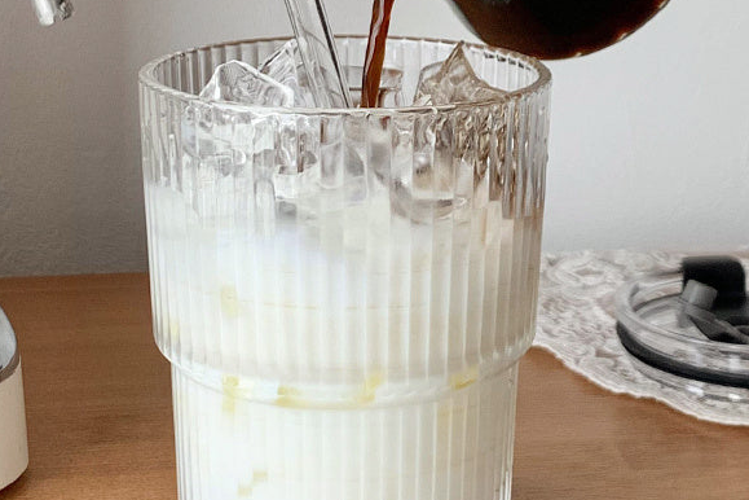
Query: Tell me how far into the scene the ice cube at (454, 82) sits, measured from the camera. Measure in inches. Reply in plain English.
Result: Relative to the camera, the ice cube at (454, 82) sits at a depth of 17.2 inches.
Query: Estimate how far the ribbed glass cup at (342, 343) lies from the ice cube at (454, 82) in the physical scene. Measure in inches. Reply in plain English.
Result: The straight-line distance between the ice cube at (454, 82) and the ribbed glass cup at (342, 343) is 2.6 inches.
